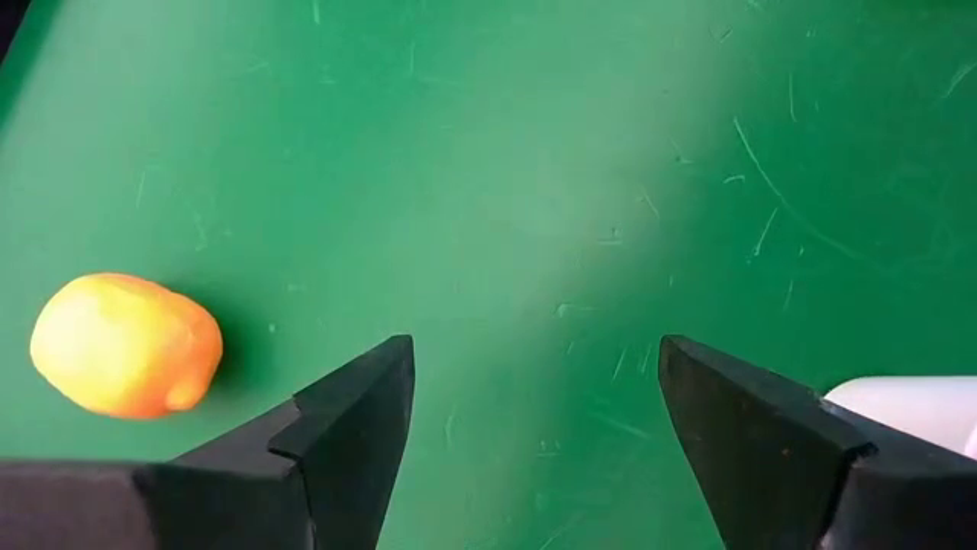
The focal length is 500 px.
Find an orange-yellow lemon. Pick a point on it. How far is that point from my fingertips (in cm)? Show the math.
Where the fingertips would meet: pixel (538, 366), depth: about 11.0 cm
Orange-yellow lemon: pixel (127, 344), depth: about 17.8 cm
Ahead = object depth - fingertip depth = 17.8 - 11.0 = 6.8 cm
Right of the fingertips: about -14.3 cm
Down from the fingertips: about 0.4 cm
Total distance = sqrt(ahead^2 + right^2 + down^2) = sqrt(6.8^2 + (-14.3)^2 + 0.4^2) = 15.8 cm
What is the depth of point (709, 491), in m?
0.09
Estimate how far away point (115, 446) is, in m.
0.23
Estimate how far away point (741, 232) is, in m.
0.19
